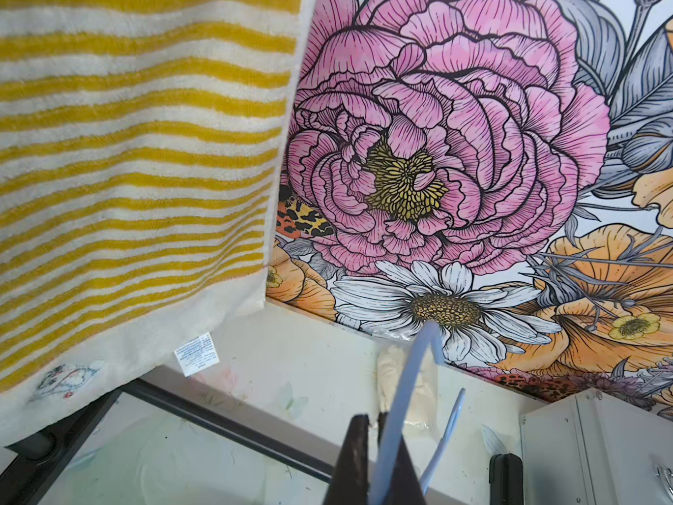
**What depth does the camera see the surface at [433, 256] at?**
42 centimeters

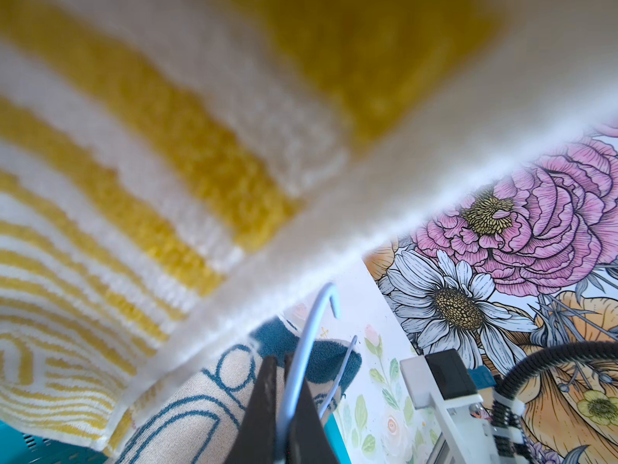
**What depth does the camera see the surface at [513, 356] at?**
61 centimeters

